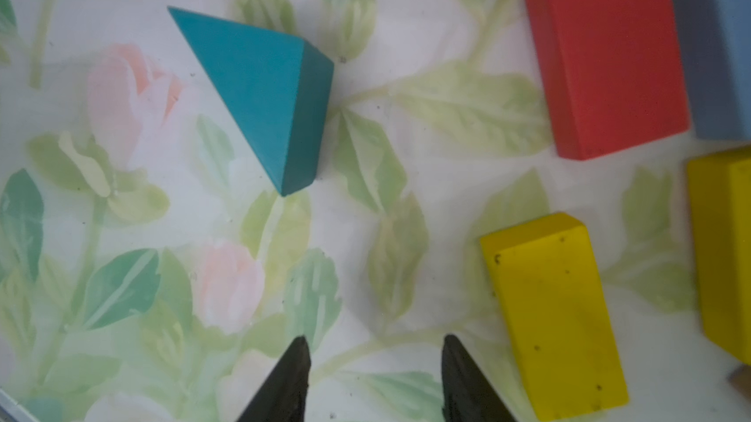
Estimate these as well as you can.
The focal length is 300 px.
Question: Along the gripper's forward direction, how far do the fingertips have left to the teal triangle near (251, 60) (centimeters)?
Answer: ~2.4 cm.

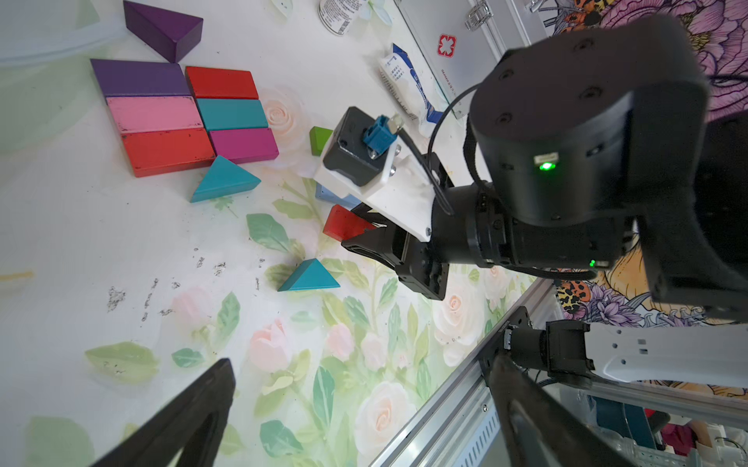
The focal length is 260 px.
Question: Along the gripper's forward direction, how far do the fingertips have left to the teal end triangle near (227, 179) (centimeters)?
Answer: ~16.1 cm.

